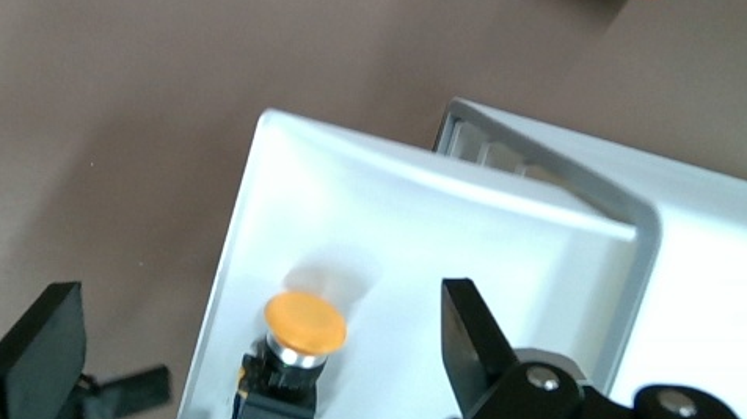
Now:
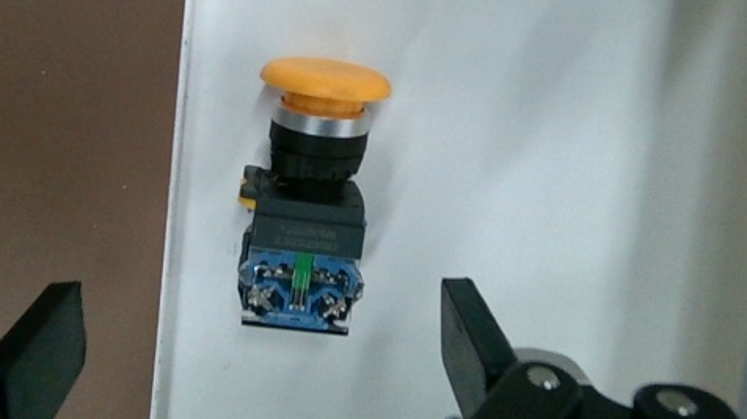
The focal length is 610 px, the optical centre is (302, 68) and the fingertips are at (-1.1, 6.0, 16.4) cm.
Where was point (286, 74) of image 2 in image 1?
[279, 322]
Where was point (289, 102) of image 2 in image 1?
[278, 336]
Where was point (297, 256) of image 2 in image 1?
out of view
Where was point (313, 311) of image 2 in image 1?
out of view
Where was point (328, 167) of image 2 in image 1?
[296, 382]
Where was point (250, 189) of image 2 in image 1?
[244, 372]
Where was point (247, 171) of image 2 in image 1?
[244, 358]
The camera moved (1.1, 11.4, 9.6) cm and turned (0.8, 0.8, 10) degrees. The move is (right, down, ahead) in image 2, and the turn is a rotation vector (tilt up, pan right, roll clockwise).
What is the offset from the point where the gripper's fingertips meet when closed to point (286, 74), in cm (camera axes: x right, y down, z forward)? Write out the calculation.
In image 1: (279, 322)
Lens distortion: small
Without the rotation = (279, 322) rotated by (-0.8, -0.8, -10) degrees = (316, 333)
Shift in y = 333 - 74 = 259 px
Pixels from centre = 333 - 68 = 265 px
Depth = (focal length * move down - pixels from centre * move ahead) / shift = (610 * 11.4 - 265 * 9.6) / 259 = (6954 - 2544) / 259 = 4410 / 259 = 17.0 cm
Right of the camera = (x - centre x) * depth / focal length = (286 - 302) * 17.0 / 610 = -0.4 cm
Down from the camera = (y - centre y) * depth / focal length = (74 - 68) * 17.0 / 610 = 0.2 cm
From the fingertips = (right, down, depth) - fingertips = (-0.4, 0.2, 17.0) - (-1.1, 6.0, 16.4) = (0.7, -5.8, 0.6) cm
Would closing now pinch that exact spot? no
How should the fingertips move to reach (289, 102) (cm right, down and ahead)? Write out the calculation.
In image 1: (278, 336)
Lens distortion: small
Without the rotation = (278, 336) rotated by (-0.8, -0.8, -10) degrees = (317, 347)
Shift in y = 347 - 102 = 245 px
Pixels from centre = 347 - 68 = 279 px
Depth = (focal length * move down - pixels from centre * move ahead) / shift = (610 * 11.4 - 279 * 9.6) / 245 = (6954 - 2678.4) / 245 = 4275.6 / 245 = 17.5 cm
Right of the camera = (x - centre x) * depth / focal length = (289 - 302) * 17.5 / 610 = -0.4 cm
Down from the camera = (y - centre y) * depth / focal length = (102 - 68) * 17.5 / 610 = 1.0 cm
From the fingertips = (right, down, depth) - fingertips = (-0.4, 1.0, 17.5) - (-1.1, 6.0, 16.4) = (0.7, -5.0, 1.1) cm
Would closing now pinch that exact spot? no
